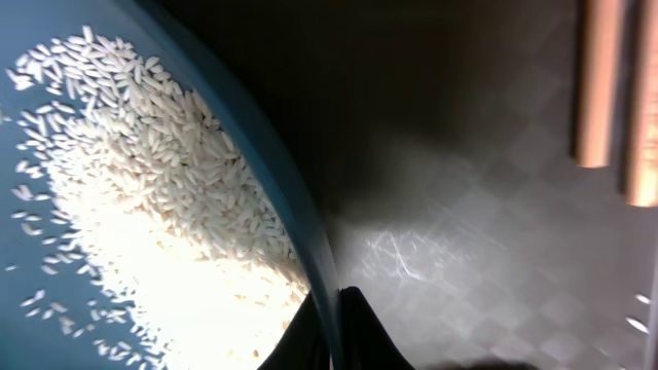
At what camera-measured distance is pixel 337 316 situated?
0.077 m

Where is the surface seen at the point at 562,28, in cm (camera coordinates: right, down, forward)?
(5.7, -3.9, 8.1)

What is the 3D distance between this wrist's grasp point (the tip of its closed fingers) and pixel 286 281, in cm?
1.9

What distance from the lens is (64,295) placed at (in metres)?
0.133

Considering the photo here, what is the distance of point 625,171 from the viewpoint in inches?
3.54

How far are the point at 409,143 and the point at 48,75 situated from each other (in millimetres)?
112

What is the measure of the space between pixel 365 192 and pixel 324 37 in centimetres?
4.6

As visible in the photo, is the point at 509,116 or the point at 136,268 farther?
the point at 136,268

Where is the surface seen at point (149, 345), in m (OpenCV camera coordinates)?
(-0.073, 0.064, 0.133)

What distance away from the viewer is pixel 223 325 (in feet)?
0.397

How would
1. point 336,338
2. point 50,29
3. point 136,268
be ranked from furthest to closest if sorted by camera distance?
point 136,268
point 50,29
point 336,338

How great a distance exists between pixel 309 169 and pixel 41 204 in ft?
0.328

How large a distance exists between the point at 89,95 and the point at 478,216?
125 mm

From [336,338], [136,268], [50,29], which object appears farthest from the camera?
[136,268]

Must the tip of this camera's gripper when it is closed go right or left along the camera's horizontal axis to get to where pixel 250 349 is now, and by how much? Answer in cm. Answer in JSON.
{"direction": "left", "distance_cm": 2.9}

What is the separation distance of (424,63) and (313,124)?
35mm

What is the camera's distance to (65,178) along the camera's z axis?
114mm

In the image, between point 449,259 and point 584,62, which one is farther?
point 449,259

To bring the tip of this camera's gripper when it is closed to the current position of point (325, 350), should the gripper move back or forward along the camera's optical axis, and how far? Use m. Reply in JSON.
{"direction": "back", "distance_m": 0.022}

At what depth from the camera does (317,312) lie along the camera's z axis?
0.079 meters

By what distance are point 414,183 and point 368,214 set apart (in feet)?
0.058

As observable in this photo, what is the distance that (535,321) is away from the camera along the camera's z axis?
0.367ft

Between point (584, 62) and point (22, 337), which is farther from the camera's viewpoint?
point (22, 337)

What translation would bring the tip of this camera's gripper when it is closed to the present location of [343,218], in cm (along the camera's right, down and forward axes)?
(0.5, -2.3, 1.3)

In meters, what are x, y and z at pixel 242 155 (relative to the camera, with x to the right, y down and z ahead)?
(-0.026, -0.009, 0.097)

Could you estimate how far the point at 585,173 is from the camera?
92 millimetres

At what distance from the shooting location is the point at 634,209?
0.306 ft
